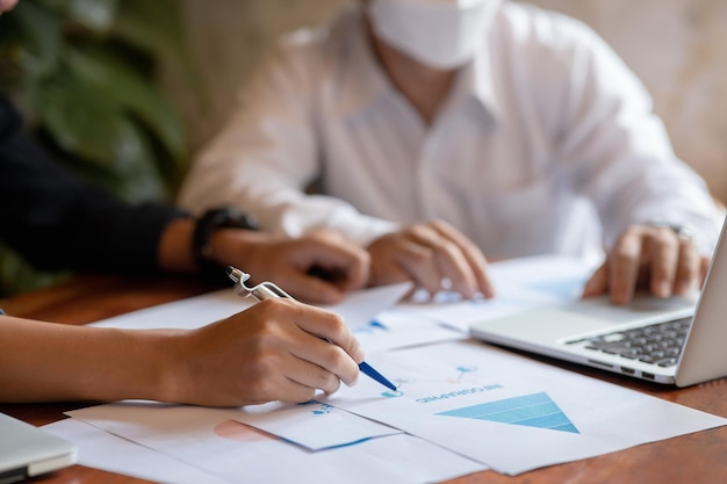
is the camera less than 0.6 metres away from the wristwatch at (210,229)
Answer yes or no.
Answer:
no
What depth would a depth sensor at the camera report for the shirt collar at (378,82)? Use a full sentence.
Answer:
From the viewpoint of this photo, the shirt collar at (378,82) is 1.53 metres away.
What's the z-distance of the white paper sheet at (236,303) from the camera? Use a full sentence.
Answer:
As far as I can tell, the white paper sheet at (236,303) is 1.12 metres from the camera.
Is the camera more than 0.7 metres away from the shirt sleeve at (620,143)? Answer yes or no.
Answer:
yes
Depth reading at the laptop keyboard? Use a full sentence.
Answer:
Seen from the camera, the laptop keyboard lies at a depth of 1.00 metres.
